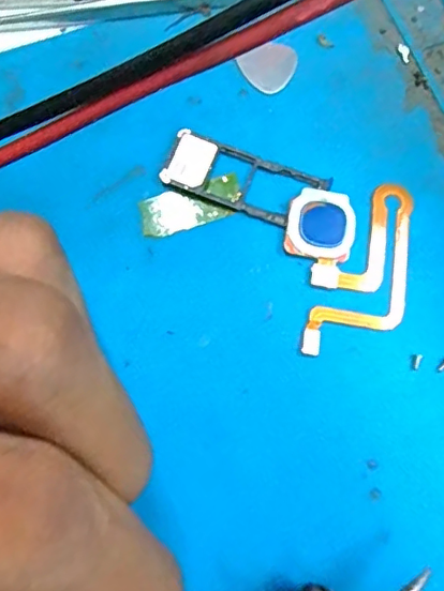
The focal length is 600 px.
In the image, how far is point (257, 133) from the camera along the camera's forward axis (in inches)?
5.81

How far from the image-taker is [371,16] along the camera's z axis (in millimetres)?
151

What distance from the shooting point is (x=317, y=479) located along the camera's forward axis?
0.129m

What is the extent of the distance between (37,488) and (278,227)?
0.089 m

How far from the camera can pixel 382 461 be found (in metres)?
0.128

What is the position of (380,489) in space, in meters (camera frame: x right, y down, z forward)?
(0.033, 0.040, 0.127)

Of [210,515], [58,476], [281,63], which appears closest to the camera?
[58,476]

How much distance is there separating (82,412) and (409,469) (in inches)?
3.28

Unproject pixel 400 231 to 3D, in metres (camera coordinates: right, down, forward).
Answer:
(0.042, -0.015, 0.138)

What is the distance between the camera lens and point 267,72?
0.484 feet

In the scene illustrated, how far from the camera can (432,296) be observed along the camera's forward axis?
0.135 m

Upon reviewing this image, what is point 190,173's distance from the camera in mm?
140

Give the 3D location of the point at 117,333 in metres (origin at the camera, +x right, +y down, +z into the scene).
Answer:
(-0.023, 0.008, 0.135)

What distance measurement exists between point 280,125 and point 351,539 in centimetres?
9.6

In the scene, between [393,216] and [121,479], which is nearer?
[121,479]

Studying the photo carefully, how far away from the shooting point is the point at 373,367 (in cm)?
13.2

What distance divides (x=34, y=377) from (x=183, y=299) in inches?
2.96

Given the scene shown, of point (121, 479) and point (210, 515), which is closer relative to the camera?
point (121, 479)

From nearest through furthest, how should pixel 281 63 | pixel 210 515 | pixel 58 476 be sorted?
pixel 58 476
pixel 210 515
pixel 281 63

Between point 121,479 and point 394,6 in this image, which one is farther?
point 394,6

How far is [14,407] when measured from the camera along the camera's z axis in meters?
0.064

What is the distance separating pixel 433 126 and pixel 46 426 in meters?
0.120
